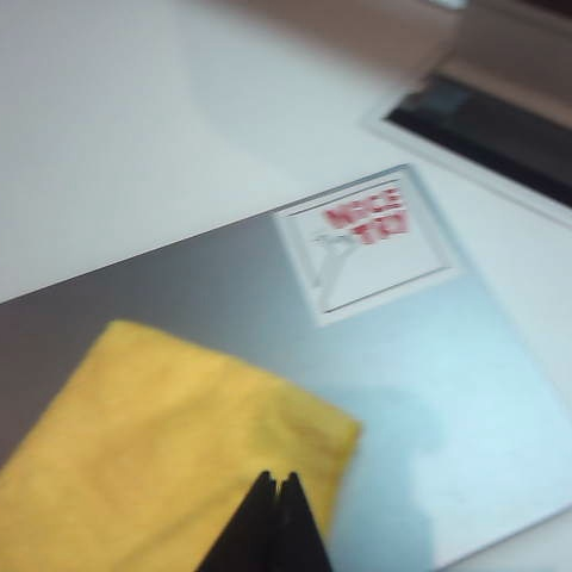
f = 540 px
### Looking at the picture, what's the actual width of the white sticker?
about 9.0 cm

### Quick check: how far is the yellow rag located at (129, 476) from the white sticker located at (365, 243)?
about 17.8 cm

### please estimate depth for the yellow rag
about 24.8 cm

